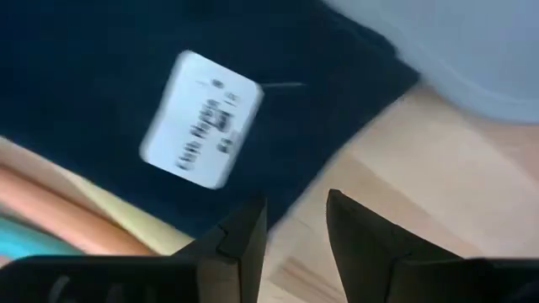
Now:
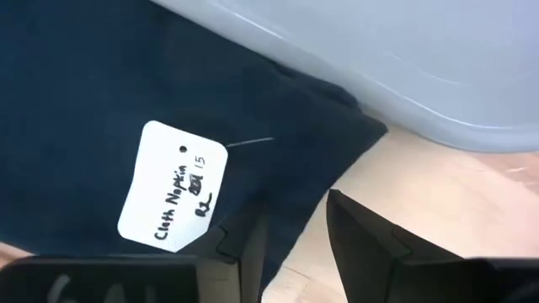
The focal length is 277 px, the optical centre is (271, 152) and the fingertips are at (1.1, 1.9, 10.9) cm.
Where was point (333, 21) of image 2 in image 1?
out of view
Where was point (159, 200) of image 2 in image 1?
[183, 131]
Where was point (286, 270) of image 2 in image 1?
[290, 216]
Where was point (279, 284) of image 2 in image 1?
[281, 229]
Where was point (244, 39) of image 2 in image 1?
out of view
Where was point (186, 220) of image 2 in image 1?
[208, 154]
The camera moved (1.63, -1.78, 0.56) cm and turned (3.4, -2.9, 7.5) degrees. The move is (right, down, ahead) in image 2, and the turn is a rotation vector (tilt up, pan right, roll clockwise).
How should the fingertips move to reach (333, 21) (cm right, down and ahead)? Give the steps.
Same point in image 1: out of view, so can't triangulate
Estimated depth: about 10.0 cm
Right of the camera = (x - centre x) * depth / focal length = (333 - 271) * 10.0 / 277 = 2.2 cm
Down from the camera = (y - centre y) * depth / focal length = (21 - 152) * 10.0 / 277 = -4.7 cm
Offset = (right, down, depth) - fingertips = (2.2, -4.7, 10.0) - (1.1, 1.9, 10.9) = (1.1, -6.6, -0.9) cm
Would the fingertips close on that exact spot? no
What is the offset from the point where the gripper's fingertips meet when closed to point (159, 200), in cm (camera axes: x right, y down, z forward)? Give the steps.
Same point in image 1: (183, 131)
Lens distortion: small
Without the rotation = (183, 131) rotated by (-3.4, 2.9, -7.5) degrees = (197, 158)
Disparity in y = 158 - 200 = -42 px
Pixels from centre = 158 - 152 = 6 px
Depth = (focal length * move down - pixels from centre * move ahead) / disparity = (277 * (-1.78) - 6 * 0.56) / (-42) = (-493.06 - 3.36) / (-42) = -496.42 / (-42) = 11.8 cm
Right of the camera = (x - centre x) * depth / focal length = (159 - 271) * 11.8 / 277 = -4.8 cm
Down from the camera = (y - centre y) * depth / focal length = (200 - 152) * 11.8 / 277 = 2.0 cm
Offset = (right, down, depth) - fingertips = (-4.8, 2.0, 11.8) - (1.1, 1.9, 10.9) = (-5.9, 0.1, 0.9) cm
Would the fingertips close on that exact spot? no
